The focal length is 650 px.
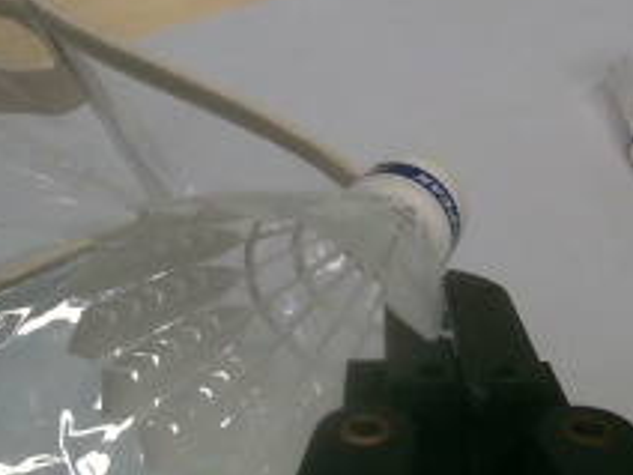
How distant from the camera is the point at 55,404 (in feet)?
1.118

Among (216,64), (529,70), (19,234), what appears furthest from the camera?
(529,70)

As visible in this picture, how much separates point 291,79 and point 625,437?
0.399 metres

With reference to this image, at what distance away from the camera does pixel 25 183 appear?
385 mm

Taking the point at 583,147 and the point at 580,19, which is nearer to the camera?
the point at 583,147

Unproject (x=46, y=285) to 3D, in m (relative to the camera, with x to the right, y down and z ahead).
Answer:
(-0.145, 0.027, 0.363)

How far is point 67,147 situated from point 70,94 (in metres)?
0.170

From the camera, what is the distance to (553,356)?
395 millimetres

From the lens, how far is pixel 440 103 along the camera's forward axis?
45.6cm

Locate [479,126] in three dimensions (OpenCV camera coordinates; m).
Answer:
(0.115, -0.077, 0.454)

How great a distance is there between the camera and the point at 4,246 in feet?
1.212

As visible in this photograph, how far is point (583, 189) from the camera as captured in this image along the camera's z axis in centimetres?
44.8

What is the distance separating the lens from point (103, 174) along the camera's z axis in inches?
15.51

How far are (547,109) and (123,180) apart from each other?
0.980 feet

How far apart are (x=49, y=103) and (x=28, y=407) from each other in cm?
17.5

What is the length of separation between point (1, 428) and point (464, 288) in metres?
0.296

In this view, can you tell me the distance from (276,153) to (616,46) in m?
0.295

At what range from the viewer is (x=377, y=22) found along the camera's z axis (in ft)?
1.555

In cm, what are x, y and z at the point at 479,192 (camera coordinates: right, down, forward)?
(11.0, -3.0, 43.3)

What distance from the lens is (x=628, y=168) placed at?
46.2 centimetres

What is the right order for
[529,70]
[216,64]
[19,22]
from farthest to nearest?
[529,70], [216,64], [19,22]

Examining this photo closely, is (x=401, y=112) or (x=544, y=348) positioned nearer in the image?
(x=544, y=348)

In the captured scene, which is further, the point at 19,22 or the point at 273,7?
the point at 273,7
